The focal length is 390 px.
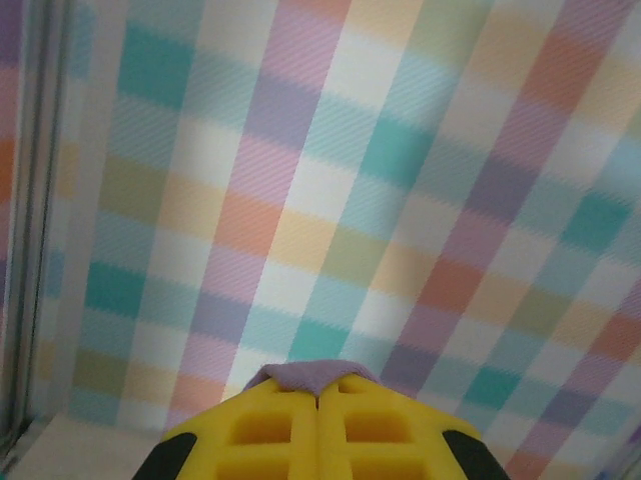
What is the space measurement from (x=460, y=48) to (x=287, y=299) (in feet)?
1.462

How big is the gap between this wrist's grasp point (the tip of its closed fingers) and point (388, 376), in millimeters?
674

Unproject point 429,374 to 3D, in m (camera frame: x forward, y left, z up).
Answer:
(0.721, -0.210, -0.245)

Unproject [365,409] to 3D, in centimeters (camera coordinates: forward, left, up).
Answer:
(7.1, -0.9, -3.1)

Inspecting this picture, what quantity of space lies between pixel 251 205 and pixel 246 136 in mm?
101

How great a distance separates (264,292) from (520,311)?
441 millimetres

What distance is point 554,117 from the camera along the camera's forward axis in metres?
0.557

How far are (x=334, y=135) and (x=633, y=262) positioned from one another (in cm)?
54.7

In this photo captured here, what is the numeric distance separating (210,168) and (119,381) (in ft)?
1.408

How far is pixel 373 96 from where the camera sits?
1.764ft

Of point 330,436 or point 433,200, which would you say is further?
point 433,200

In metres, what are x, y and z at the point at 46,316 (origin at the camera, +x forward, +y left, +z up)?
(0.642, 0.443, -0.124)

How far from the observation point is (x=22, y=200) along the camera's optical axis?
1.757 feet

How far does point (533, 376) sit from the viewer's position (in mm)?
734

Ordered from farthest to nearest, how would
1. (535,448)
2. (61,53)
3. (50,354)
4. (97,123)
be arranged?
(535,448), (50,354), (97,123), (61,53)

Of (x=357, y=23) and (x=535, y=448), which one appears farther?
(x=535, y=448)

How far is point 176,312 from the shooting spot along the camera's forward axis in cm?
65.1

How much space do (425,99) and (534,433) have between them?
2.300 feet

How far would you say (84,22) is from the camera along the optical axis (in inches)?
19.23

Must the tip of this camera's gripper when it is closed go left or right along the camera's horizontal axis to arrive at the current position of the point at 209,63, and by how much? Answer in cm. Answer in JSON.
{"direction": "left", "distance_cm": 13.9}

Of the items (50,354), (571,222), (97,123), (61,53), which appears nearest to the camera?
(61,53)

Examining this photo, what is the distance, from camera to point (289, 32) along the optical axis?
0.504 m

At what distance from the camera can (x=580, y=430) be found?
31.18 inches

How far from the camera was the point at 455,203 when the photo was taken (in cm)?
60.0

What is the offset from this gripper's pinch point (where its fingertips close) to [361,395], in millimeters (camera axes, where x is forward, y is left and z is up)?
(-17, -8, 5)

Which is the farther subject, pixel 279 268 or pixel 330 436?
pixel 279 268

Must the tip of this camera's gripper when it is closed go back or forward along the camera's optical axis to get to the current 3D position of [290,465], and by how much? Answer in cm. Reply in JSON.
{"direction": "back", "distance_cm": 3.7}
